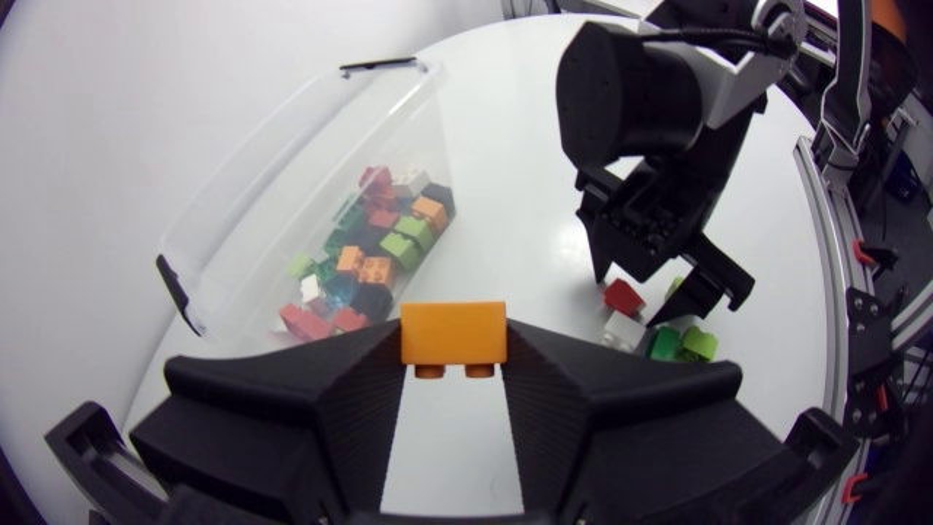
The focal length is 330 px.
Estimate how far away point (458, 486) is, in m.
0.21
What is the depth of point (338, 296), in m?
0.25
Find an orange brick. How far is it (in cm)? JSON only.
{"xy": [454, 328], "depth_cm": 9.3}
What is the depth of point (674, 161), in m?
0.16
